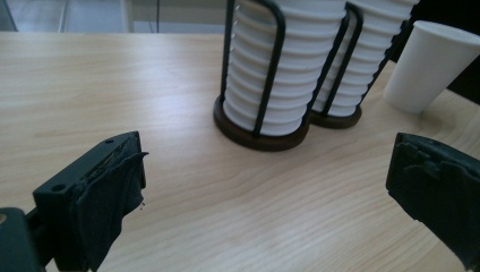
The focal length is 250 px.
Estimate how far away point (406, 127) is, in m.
0.331
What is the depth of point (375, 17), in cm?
22.4
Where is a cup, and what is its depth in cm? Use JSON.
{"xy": [429, 65], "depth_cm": 31.6}
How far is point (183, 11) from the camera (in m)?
1.497
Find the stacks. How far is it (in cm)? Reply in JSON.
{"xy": [294, 75], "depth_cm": 20.1}
